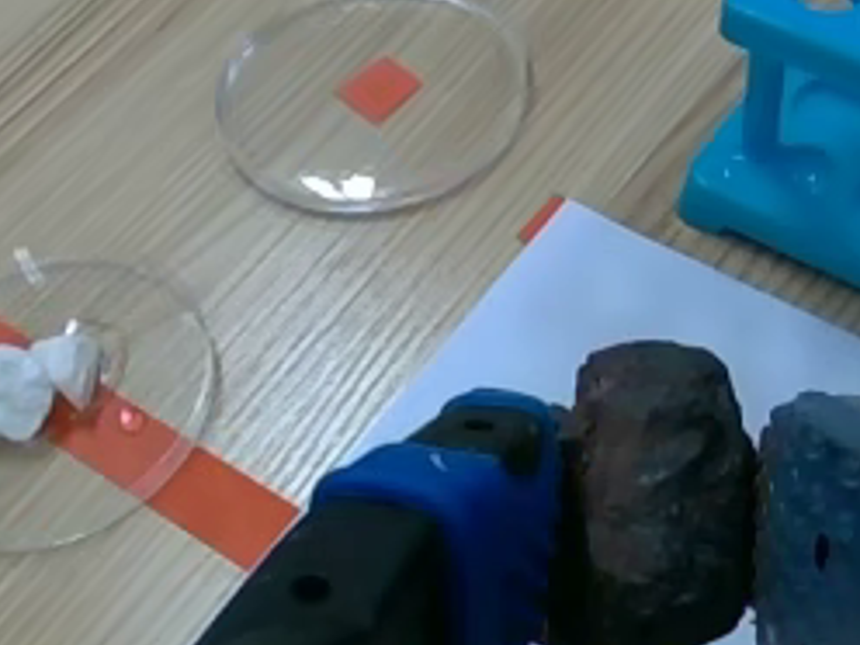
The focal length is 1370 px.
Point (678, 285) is 0.0 in above the table.
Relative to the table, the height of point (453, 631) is 6.8 in.
